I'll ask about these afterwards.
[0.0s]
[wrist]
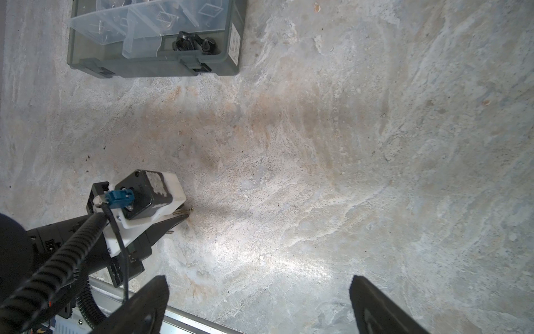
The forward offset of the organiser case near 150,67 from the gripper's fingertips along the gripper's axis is 0.255 m.
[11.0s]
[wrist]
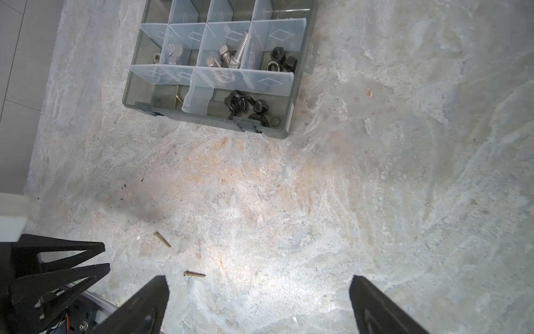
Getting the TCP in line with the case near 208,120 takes 0.072 m to the left and 0.035 m up.
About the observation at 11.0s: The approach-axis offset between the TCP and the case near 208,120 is 0.228 m.
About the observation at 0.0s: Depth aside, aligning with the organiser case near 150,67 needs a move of 0.155 m to the left and 0.101 m up.
